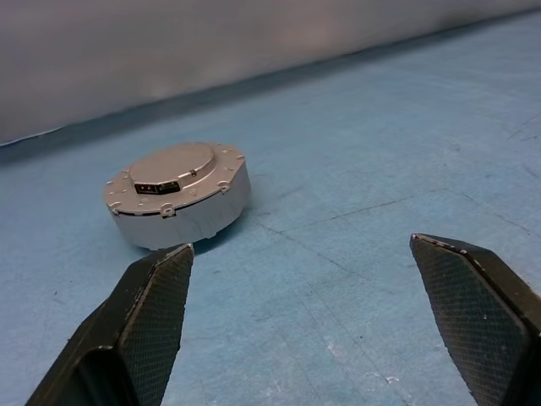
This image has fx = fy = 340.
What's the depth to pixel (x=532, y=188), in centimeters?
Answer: 22.5 cm.
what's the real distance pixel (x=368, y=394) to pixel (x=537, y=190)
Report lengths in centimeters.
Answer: 18.5 cm.
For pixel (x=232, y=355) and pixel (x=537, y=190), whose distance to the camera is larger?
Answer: Pixel (x=537, y=190).
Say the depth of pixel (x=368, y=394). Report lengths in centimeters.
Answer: 14.0 cm.
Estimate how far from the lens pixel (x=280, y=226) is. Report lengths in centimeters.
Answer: 23.5 cm.
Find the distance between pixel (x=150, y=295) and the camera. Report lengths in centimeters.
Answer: 7.3 cm.
